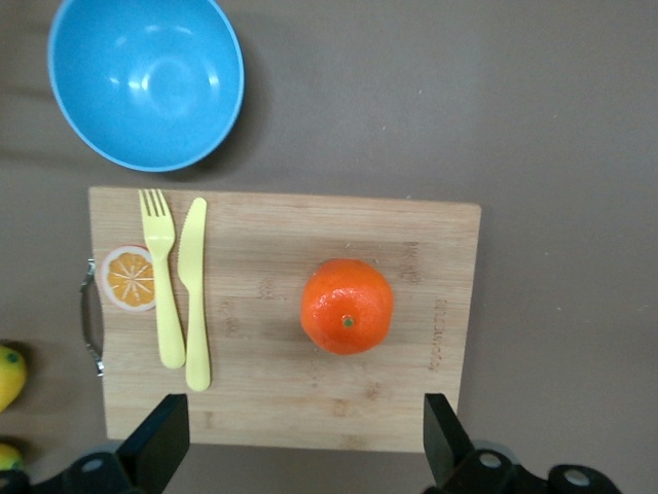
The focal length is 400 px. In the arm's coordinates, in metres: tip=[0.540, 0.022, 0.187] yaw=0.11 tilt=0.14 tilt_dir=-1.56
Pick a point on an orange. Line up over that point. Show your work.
Orange: pixel (349, 306)
Spot straight below the gripper: (321, 293)
Gap right in the image: about 0.020 m
Gap up in the image: about -0.008 m
Image right, in the arm's axes = (cos(yaw), sin(yaw)) = (cos(0.11), sin(0.11)) = (0.994, 0.110)
Image up, in the arm's axes = (-sin(yaw), cos(yaw)) = (-0.110, 0.994)
Move = gap right * image right + gap up * image up = 0.020 * (0.994, 0.110) + (-0.008) * (-0.110, 0.994) = (0.021, -0.006) m
Goal = tip + move = (0.540, 0.022) + (0.021, -0.006) = (0.561, 0.016) m
Distance to move = sqrt(0.021^2 + (-0.006)^2) = 0.022 m
Already lined up (within 0.02 m)? 0.022 >= 0.02, so no
